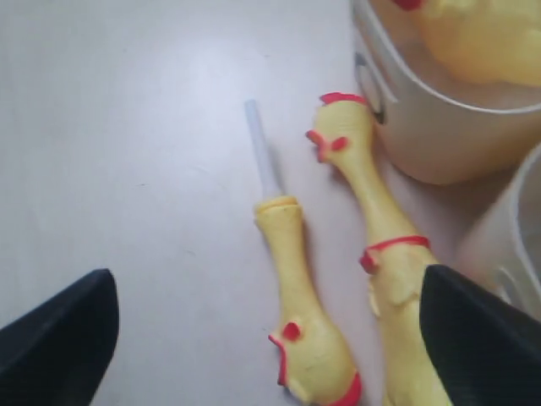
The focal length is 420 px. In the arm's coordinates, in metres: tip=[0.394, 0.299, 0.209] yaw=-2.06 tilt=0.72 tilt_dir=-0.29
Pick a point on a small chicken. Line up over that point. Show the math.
Small chicken: pixel (304, 313)
Where the gripper would land: (310, 321)
Error right in the image ~ -0.004 m
Error up in the image ~ 0.006 m
Image right, in the arm's axes = (cos(yaw), sin(yaw)) = (cos(-2.06), sin(-2.06)) = (-0.470, -0.883)
Image up, in the arm's axes = (-sin(yaw), cos(yaw)) = (0.883, -0.470)
Move = error right * image right + error up * image up = -0.004 * (-0.470, -0.883) + 0.006 * (0.883, -0.470) = (0.007, 0.001) m
Target = tip + move = (0.394, 0.299) + (0.007, 0.001) = (0.401, 0.300) m
Distance to move = sqrt(0.007**2 + 0.001**2) = 0.007 m
Already lined up (within 0.02 m)? 0.007 < 0.02, so yes
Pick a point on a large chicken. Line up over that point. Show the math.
Large chicken: pixel (380, 220)
Where the gripper would land: (310, 321)
Error right in the image ~ 0.052 m
Error up in the image ~ 0.068 m
Image right, in the arm's axes = (cos(yaw), sin(yaw)) = (cos(-2.06), sin(-2.06)) = (-0.470, -0.883)
Image up, in the arm's axes = (-sin(yaw), cos(yaw)) = (0.883, -0.470)
Move = error right * image right + error up * image up = 0.052 * (-0.470, -0.883) + 0.068 * (0.883, -0.470) = (0.036, -0.078) m
Target = tip + move = (0.394, 0.299) + (0.036, -0.078) = (0.430, 0.221) m
Distance to move = sqrt(0.036**2 + (-0.078)**2) = 0.086 m
Already lined up (within 0.02 m)? 0.086 >= 0.02, so no
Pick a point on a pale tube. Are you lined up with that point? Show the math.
Pale tube: pixel (263, 148)
Where the gripper would land: (310, 321)
Error right in the image ~ -0.042 m
Error up in the image ~ 0.154 m
Image right, in the arm's axes = (cos(yaw), sin(yaw)) = (cos(-2.06), sin(-2.06)) = (-0.470, -0.883)
Image up, in the arm's axes = (-sin(yaw), cos(yaw)) = (0.883, -0.470)
Move = error right * image right + error up * image up = -0.042 * (-0.470, -0.883) + 0.154 * (0.883, -0.470) = (0.156, -0.035) m
Target = tip + move = (0.394, 0.299) + (0.156, -0.035) = (0.550, 0.264) m
Distance to move = sqrt(0.156**2 + (-0.035)**2) = 0.160 m
Lined up (within 0.02 m)? 0.160 >= 0.02, so no
